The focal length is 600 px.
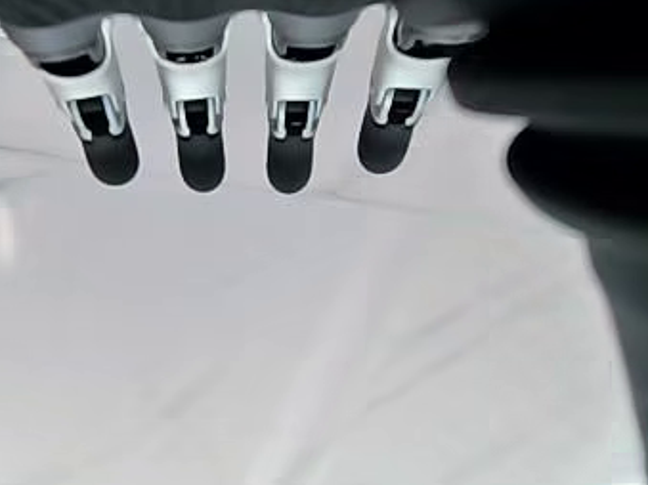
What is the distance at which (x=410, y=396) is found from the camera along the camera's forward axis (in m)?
0.92

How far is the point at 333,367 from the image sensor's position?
2.713 feet

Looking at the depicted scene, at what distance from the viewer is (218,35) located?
12.9 cm

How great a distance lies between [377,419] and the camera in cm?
90.5

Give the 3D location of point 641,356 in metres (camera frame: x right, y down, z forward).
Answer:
(0.050, 0.018, 0.102)

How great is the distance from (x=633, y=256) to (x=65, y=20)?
8.5 cm

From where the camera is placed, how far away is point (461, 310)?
3.005 ft

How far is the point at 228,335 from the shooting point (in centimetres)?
72.1

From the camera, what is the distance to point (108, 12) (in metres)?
0.09

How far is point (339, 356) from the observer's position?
0.82 meters

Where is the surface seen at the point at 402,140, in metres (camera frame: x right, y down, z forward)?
(0.021, -0.028, 0.167)

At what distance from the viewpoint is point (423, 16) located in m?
0.07

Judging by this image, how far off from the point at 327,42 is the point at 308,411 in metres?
0.75

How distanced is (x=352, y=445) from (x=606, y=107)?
2.908ft

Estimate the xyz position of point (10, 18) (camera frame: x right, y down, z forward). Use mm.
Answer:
(-49, -35, 89)

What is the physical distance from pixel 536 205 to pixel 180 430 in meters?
0.72
